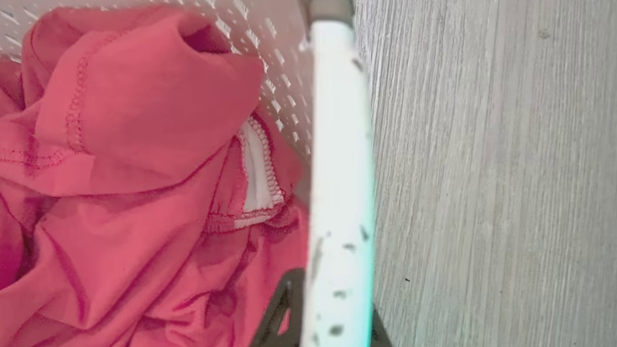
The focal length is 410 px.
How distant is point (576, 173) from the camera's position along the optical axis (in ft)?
0.751

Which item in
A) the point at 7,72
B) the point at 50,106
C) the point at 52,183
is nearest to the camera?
the point at 50,106

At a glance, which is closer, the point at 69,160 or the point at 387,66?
the point at 69,160

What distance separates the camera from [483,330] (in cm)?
22.1

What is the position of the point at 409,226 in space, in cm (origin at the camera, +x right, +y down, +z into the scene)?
(5.9, 3.1, 23.8)

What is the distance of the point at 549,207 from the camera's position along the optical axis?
0.228 metres

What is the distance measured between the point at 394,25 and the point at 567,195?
14.1 cm

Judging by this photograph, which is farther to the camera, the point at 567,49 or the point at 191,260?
the point at 567,49

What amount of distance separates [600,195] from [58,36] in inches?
10.87

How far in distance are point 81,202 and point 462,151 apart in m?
0.199

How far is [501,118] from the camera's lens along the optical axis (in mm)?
241

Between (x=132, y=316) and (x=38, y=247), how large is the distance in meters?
0.051

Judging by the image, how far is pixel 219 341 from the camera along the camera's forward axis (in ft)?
0.610

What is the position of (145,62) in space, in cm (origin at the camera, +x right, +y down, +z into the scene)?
(-5.2, -3.5, 13.8)

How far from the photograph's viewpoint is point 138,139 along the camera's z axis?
0.151 meters

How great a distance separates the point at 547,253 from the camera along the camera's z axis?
224 mm

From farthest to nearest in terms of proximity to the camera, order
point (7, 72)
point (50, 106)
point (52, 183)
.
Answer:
point (7, 72), point (52, 183), point (50, 106)

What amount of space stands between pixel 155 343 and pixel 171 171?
83 millimetres

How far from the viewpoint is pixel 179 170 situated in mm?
163

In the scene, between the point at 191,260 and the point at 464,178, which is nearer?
the point at 191,260

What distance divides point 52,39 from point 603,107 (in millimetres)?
277

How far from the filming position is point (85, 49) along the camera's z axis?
0.476 ft

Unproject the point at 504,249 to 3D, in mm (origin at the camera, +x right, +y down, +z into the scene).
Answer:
(110, 43, 228)
